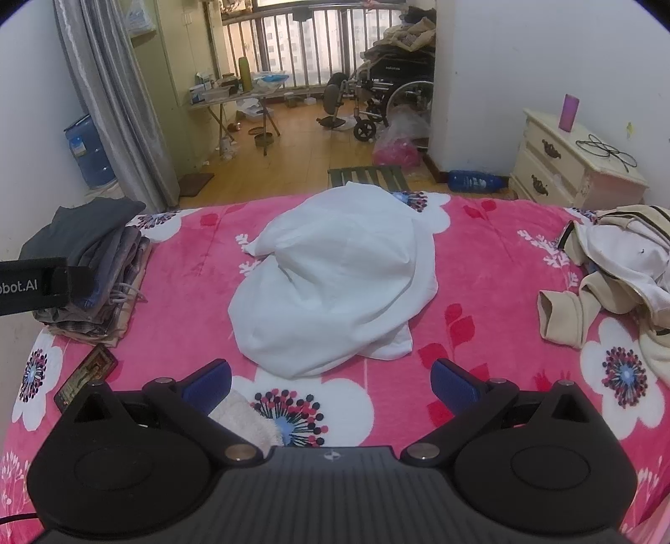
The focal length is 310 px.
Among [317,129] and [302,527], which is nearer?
[302,527]

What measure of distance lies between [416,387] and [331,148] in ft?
5.884

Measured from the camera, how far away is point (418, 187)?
1.518 m

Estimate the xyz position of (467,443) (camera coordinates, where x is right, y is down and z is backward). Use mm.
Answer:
(30, 35, -61)

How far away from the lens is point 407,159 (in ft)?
5.064

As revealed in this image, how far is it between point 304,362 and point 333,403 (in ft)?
0.216

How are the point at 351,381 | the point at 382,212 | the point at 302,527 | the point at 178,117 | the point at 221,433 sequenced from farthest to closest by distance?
1. the point at 178,117
2. the point at 382,212
3. the point at 351,381
4. the point at 221,433
5. the point at 302,527

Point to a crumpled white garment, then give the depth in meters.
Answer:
(335, 280), 0.429 meters

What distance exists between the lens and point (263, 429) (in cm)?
34.7

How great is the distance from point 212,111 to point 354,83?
3.190 ft

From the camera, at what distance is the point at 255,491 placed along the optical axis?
4.6cm

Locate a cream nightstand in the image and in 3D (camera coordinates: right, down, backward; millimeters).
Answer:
(574, 163), at (836, -439, -801)

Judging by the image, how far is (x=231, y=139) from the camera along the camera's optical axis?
2064mm

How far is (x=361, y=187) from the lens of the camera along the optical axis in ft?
2.058

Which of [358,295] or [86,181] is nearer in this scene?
[358,295]

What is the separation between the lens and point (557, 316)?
41.6cm

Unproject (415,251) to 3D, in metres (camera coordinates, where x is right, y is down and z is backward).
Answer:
(0.120, -0.057, -0.465)

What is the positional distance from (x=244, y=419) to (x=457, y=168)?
155.3 centimetres

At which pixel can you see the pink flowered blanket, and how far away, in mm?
(482, 276), 505 mm

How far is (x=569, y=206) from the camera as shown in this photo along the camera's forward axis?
88.4 cm
